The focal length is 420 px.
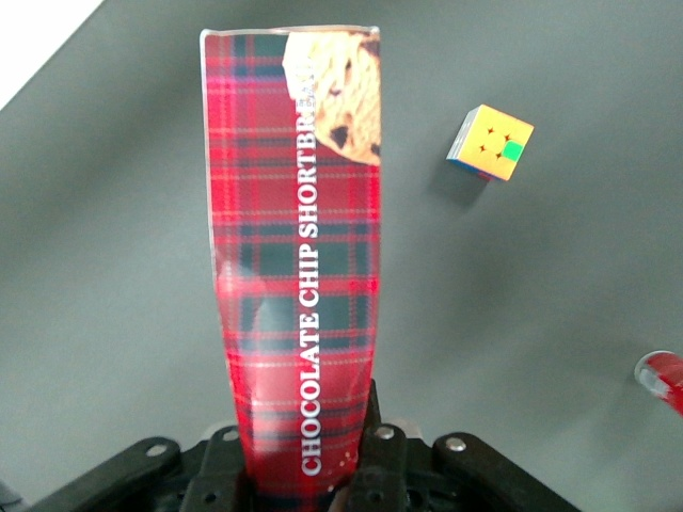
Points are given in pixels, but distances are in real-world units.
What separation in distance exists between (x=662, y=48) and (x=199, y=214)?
1.712 feet

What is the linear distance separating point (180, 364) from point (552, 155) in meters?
0.498

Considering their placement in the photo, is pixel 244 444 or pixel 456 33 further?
pixel 456 33

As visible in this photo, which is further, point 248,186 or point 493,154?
point 493,154

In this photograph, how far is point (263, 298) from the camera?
0.337 ft

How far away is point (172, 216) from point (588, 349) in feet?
1.691

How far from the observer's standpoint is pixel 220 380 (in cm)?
51.5

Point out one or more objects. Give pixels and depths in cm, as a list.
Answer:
- red cookie box (300, 268): 10.2 cm

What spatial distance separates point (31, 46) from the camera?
0.441 meters

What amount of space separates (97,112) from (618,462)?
753 millimetres

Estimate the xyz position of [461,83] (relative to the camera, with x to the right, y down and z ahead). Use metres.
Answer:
(0.124, -0.189, 0.437)

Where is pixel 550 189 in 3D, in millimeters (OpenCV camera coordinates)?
(228, -80, 457)

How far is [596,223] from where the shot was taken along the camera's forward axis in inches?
18.23

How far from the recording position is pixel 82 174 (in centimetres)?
46.5

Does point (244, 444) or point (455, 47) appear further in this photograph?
point (455, 47)

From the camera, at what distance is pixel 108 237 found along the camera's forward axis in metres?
0.480

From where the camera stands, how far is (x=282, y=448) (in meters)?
0.102

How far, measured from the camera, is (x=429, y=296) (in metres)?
0.485
